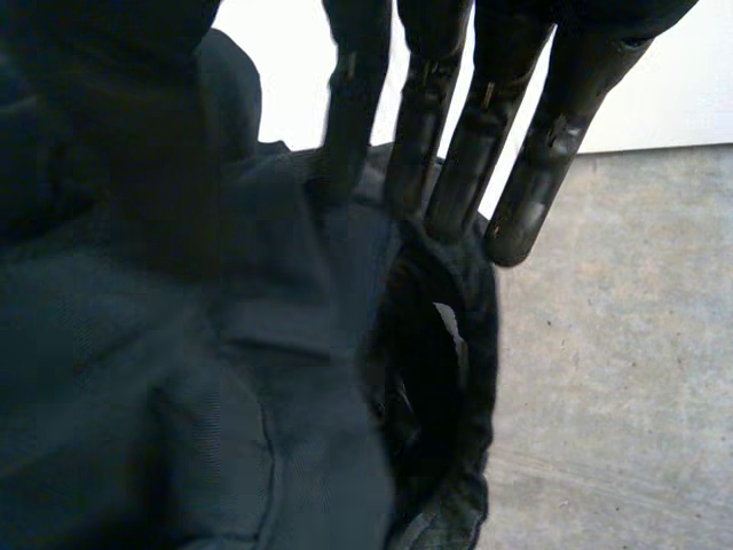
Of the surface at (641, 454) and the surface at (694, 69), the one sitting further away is the surface at (694, 69).
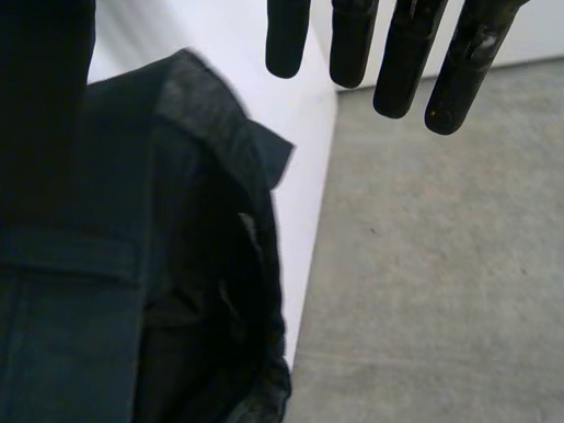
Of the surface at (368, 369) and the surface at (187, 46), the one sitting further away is the surface at (368, 369).
